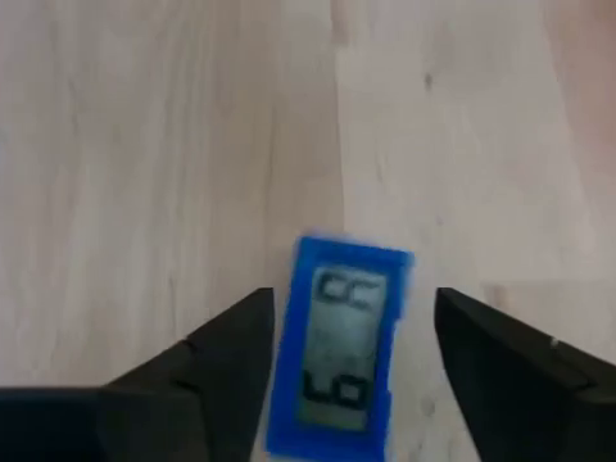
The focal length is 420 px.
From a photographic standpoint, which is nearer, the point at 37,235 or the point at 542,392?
the point at 542,392

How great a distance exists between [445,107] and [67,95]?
14.3cm

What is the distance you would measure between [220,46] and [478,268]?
0.422 ft

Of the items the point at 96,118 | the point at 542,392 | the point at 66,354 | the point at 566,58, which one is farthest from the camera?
the point at 566,58

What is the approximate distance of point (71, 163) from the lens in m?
0.15

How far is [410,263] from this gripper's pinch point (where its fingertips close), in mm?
42

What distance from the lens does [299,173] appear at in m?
0.15

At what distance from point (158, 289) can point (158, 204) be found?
2.9 cm

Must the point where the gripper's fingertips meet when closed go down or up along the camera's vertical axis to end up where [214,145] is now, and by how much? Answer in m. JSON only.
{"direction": "up", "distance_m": 0.050}

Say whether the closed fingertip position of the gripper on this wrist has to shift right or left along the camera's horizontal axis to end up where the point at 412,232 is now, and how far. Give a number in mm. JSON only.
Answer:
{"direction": "right", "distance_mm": 25}

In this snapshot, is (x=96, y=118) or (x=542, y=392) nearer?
(x=542, y=392)

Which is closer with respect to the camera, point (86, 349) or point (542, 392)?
point (542, 392)

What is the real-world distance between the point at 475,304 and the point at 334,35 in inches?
4.93

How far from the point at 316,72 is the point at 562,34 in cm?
11.0

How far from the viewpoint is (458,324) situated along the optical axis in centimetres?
9.0

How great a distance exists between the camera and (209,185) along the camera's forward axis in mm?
147

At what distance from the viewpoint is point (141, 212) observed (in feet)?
0.47

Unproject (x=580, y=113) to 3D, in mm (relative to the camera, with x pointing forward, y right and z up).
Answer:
(165, 111, 48)

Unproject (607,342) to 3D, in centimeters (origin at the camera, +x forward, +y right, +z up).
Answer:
(14.0, 10.3, -3.8)

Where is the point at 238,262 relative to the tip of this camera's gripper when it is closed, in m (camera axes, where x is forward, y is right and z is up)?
(0.031, -0.036, 0.008)

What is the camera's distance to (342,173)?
0.497ft

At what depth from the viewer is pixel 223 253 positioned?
5.55 inches

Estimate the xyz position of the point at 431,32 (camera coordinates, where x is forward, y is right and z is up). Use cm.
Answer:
(17.2, 5.2, 8.3)

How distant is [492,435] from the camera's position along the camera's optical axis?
0.08 metres

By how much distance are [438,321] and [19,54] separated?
175mm

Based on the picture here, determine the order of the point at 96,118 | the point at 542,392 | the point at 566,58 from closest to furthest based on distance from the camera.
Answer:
the point at 542,392, the point at 96,118, the point at 566,58

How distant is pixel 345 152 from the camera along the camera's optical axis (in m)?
0.15
